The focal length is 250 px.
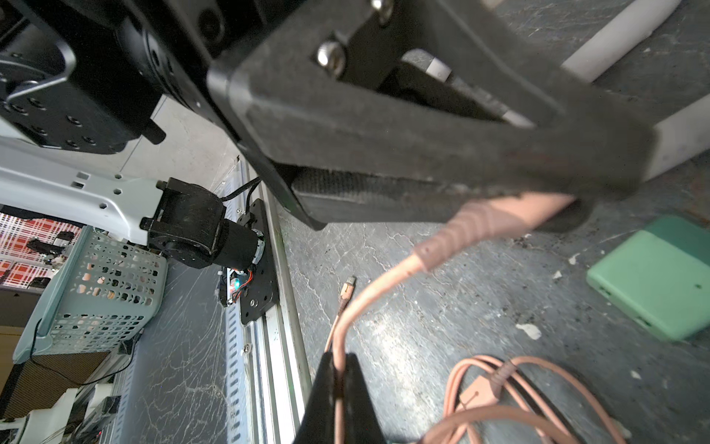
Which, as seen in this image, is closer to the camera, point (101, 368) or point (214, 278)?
point (214, 278)

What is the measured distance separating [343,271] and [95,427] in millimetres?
681

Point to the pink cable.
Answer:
[369,295]

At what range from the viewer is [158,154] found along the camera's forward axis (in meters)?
0.56

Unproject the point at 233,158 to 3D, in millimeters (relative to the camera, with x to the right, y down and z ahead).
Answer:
(-272, -151, 624)

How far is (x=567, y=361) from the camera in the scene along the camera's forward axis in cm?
14.5

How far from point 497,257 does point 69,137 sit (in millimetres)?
270

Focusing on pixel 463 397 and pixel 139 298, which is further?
pixel 139 298

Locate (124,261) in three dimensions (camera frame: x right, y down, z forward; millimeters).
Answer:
(-476, 80, 543)

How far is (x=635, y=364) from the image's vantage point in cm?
12.9

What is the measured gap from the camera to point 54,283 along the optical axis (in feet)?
1.61

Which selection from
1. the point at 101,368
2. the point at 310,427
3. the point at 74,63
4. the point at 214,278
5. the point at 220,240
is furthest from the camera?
the point at 101,368

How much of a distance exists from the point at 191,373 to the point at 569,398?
457 mm

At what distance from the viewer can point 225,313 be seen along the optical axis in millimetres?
389

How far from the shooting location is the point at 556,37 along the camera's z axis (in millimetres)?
219

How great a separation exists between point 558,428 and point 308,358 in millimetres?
201

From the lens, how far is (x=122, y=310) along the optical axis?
51.0 cm

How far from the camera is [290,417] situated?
0.818 feet
